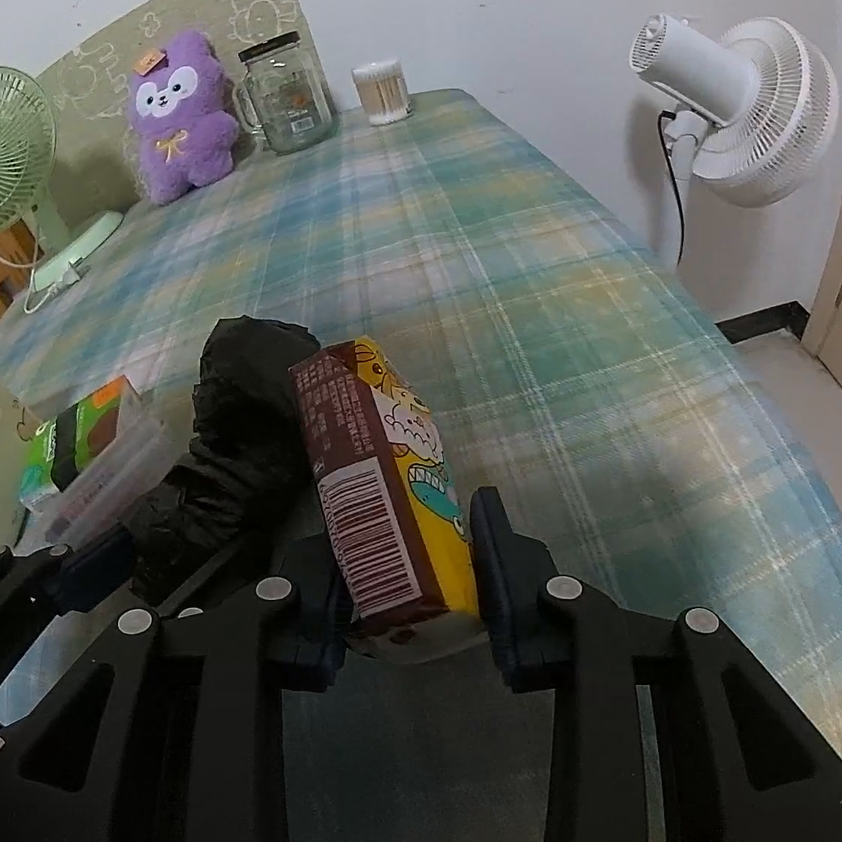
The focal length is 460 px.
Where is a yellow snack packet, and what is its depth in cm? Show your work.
Location: (384, 479)
Endpoints: (324, 514), (453, 485)
Apparent size = √((453 − 324)² + (514 − 485)²) = 132 px
Actual size ≈ 2.7 cm
Distance = focal length × actual size / apparent size = 460 × 2.7 / 132 = 9.4 cm
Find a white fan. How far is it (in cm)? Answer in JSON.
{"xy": [754, 122], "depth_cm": 37.1}
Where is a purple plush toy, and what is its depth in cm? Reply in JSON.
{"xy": [181, 122], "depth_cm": 43.4}
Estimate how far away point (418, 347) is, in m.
0.192
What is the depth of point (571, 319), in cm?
18.2
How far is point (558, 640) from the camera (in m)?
0.066
